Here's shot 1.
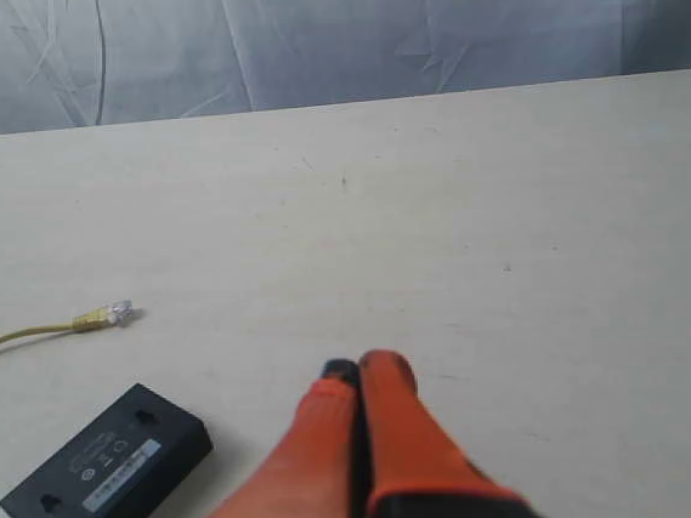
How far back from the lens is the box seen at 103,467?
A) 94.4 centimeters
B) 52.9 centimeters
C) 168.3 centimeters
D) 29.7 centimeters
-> D)
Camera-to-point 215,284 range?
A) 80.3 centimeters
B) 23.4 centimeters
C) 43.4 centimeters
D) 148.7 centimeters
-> C)
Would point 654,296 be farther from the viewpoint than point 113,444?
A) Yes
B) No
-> A)
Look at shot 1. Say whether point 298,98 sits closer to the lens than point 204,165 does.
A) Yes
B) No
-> B)
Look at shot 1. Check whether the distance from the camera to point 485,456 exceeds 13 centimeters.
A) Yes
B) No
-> A)
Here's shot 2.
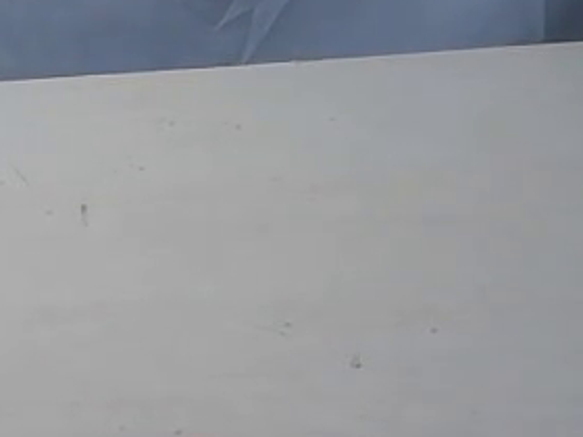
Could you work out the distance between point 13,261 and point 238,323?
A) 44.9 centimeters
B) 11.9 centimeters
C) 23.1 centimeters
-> B)
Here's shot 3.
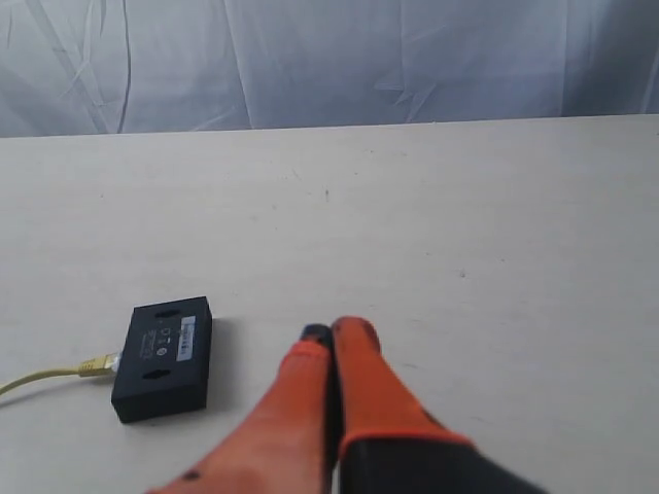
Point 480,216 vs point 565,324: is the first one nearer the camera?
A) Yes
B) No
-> B)
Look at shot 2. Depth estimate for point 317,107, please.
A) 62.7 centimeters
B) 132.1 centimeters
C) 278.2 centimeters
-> A)
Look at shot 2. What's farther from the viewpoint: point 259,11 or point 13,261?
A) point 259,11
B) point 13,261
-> A)
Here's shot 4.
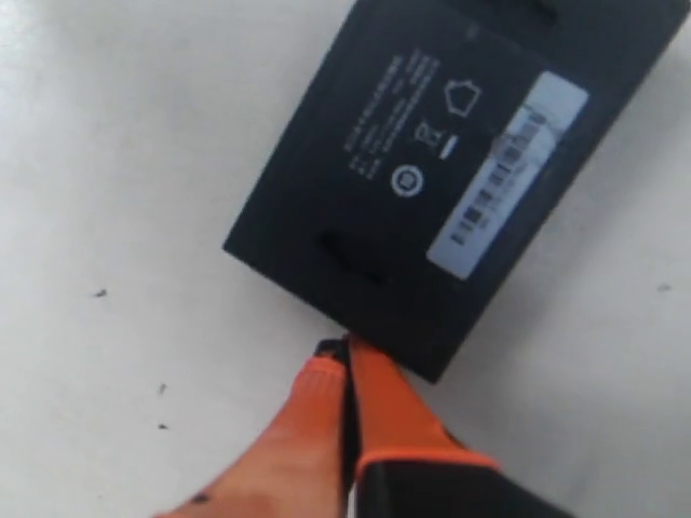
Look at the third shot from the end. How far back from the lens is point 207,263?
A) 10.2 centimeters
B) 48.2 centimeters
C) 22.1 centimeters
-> B)
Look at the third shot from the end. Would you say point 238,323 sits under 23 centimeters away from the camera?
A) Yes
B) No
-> B)
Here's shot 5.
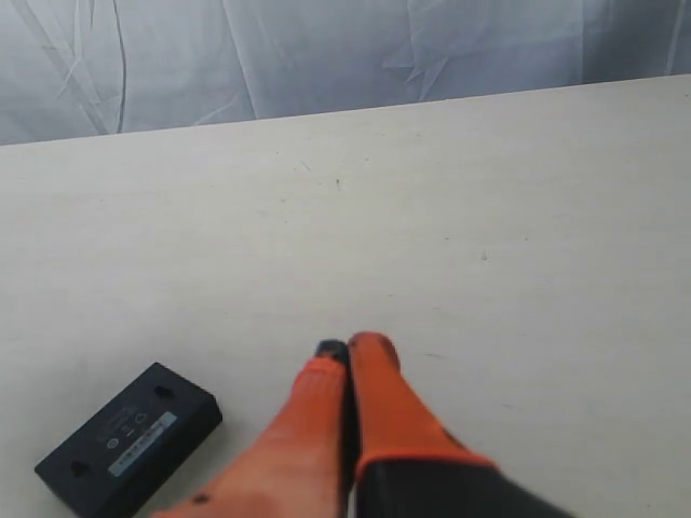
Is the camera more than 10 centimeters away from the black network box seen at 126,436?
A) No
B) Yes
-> B)
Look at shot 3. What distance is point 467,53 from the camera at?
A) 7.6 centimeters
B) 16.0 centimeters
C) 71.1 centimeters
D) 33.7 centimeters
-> C)
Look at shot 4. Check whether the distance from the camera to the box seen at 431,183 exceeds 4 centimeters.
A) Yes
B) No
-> A)
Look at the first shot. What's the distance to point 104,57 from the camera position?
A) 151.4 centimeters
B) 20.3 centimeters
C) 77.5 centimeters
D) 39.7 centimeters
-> C)
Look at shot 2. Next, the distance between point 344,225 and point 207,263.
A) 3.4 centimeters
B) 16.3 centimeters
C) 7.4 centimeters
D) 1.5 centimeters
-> C)
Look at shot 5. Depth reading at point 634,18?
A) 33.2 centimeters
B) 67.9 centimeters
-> B)
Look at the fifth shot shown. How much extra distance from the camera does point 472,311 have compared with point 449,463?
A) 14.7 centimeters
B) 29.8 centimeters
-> B)
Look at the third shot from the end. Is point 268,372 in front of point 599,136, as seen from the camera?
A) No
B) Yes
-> B)
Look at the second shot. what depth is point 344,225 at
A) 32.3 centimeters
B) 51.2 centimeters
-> B)
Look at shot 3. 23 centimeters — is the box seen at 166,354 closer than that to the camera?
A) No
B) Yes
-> A)
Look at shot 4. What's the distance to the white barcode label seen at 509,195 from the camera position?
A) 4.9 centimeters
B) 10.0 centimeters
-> B)
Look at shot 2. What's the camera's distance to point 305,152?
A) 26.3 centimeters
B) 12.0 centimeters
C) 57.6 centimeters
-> C)
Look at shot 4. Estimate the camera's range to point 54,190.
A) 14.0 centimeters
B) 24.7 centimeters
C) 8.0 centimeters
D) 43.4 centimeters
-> A)
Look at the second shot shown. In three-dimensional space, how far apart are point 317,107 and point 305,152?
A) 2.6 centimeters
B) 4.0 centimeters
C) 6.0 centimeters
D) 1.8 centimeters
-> C)
